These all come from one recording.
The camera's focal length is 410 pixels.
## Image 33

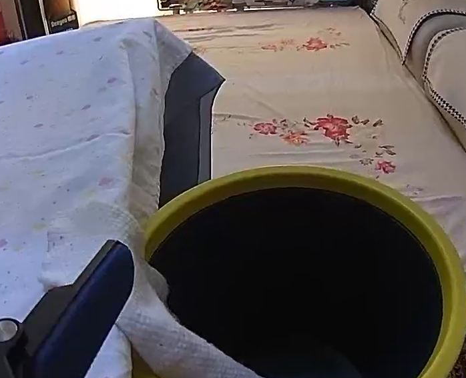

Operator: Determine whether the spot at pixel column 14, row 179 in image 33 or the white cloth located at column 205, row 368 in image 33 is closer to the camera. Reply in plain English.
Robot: It's the white cloth located at column 205, row 368 in image 33.
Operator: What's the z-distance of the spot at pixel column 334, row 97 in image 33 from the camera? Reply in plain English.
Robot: 137.2 cm.
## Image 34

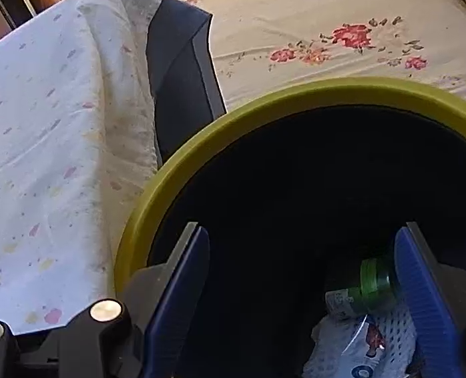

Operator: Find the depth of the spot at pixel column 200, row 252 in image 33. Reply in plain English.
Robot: I'd estimate 34.3 cm.
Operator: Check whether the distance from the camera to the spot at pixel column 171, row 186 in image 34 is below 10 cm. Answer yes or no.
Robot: No.
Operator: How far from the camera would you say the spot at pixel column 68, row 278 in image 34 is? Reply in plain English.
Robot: 17.6 cm.
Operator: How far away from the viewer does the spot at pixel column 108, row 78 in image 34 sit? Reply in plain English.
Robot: 32.1 cm from the camera.
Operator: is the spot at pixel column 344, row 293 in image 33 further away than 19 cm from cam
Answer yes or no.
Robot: Yes.
